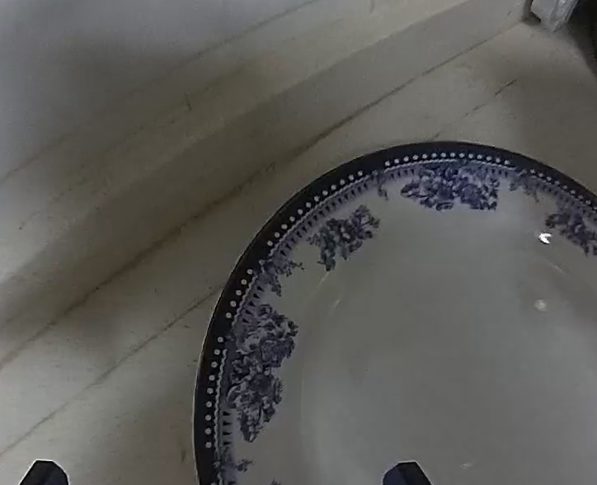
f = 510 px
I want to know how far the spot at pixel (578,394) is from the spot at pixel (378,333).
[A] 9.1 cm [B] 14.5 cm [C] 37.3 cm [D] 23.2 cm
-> [A]
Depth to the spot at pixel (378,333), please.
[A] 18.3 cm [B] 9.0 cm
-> [A]
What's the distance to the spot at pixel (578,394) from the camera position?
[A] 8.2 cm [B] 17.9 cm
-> [B]
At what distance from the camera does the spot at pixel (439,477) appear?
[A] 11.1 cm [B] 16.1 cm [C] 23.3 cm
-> [B]
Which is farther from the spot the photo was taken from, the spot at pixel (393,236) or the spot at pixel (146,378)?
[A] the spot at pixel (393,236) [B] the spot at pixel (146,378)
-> [A]
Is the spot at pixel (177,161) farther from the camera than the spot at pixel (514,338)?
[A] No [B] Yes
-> [A]
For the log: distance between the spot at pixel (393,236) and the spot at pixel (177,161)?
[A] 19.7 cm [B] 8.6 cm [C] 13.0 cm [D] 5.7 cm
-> [B]
